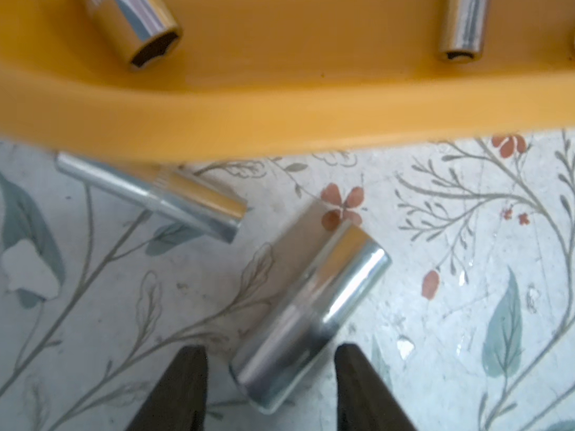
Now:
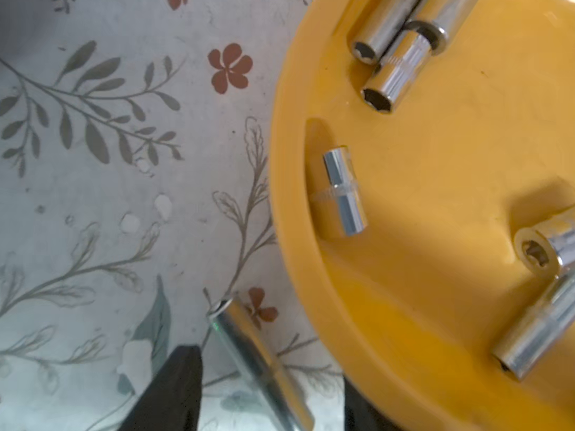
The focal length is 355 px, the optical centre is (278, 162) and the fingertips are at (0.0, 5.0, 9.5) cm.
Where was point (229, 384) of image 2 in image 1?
[144, 227]
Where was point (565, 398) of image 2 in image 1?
[528, 46]
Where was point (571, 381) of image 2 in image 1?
[523, 22]
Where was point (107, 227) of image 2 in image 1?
out of view
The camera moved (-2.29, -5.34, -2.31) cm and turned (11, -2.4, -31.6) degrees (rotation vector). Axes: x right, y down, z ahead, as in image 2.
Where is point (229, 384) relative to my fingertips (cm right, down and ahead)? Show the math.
Same point in image 1: (144, 227)
Lens distortion: small
Corrected for the turn = (144, 227) rotated by (-11, 2.4, 31.6) degrees = (123, 216)
Disparity in y = 216 - 384 = -168 px
Pixels from centre = 216 - 162 = 54 px
Depth = (focal length · move down - pixels from centre · move ahead) / disparity = (355 · (-5.34) - 54 · (-2.31)) / (-168) = (-1895.7 - (-124.74)) / (-168) = -1770.96 / (-168) = 10.5 cm
Right of the camera ≈ -1.5 cm
Down from the camera ≈ 6.1 cm
From the fingertips = (right, down, depth) - fingertips = (-1.5, 6.1, 10.5) - (0.0, 5.0, 9.5) = (-1.5, 1.1, 1.0) cm
Between the fingers? maybe
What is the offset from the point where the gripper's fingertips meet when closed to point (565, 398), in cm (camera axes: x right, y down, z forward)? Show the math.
Same point in image 1: (528, 46)
Lens distortion: small, but non-square pixels can throw off triangulation
Depth ≈ 12.2 cm
Right of the camera ≈ 10.0 cm
Down from the camera ≈ 7.6 cm
From the fingertips = (right, down, depth) - fingertips = (10.0, 7.6, 12.2) - (0.0, 5.0, 9.5) = (10.0, 2.6, 2.7) cm
Between the fingers? no
